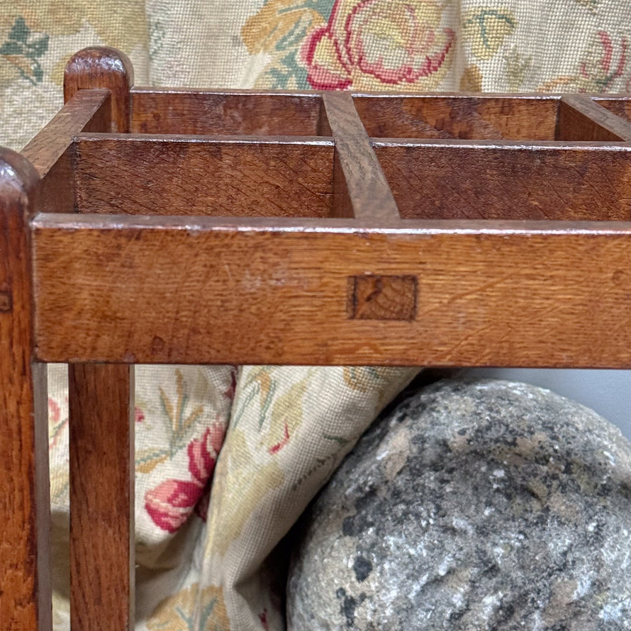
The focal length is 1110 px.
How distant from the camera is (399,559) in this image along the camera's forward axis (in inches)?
32.4

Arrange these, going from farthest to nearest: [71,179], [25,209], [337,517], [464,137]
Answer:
[337,517] → [464,137] → [71,179] → [25,209]

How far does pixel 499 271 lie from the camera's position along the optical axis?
0.44 m

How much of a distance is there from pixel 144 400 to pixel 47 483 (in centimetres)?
61

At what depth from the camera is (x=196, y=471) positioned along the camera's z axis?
1.05 metres

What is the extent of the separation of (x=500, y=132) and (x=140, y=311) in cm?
38

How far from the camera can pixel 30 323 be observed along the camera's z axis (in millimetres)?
429

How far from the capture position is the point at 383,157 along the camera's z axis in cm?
59

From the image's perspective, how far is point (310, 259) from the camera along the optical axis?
17.0 inches

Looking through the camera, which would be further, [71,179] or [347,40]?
[347,40]

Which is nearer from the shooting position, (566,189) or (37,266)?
(37,266)

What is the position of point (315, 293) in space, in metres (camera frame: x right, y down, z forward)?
(0.00, -0.01, 0.44)

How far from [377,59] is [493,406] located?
1.02 ft

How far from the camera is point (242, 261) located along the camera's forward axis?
1.42ft

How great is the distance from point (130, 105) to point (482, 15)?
31 centimetres

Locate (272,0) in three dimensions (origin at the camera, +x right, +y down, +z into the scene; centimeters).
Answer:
(-4, -28, 100)

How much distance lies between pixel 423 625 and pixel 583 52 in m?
0.46

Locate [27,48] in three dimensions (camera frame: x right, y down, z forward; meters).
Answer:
(-0.27, -0.25, 1.03)

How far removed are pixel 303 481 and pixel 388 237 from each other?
1.67 feet

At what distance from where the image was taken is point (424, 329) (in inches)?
17.5

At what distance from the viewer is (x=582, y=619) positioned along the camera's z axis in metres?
0.80

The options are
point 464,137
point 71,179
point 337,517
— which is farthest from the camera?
point 337,517

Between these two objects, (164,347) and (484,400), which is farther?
(484,400)
